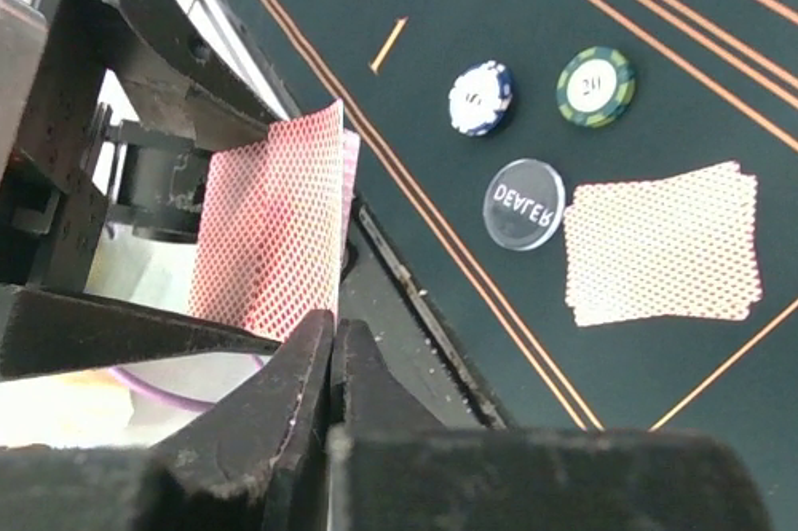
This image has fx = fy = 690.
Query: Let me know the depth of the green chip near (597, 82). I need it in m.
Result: 0.348 m, roughly.
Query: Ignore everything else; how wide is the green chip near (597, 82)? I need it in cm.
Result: Something like 4.0 cm.
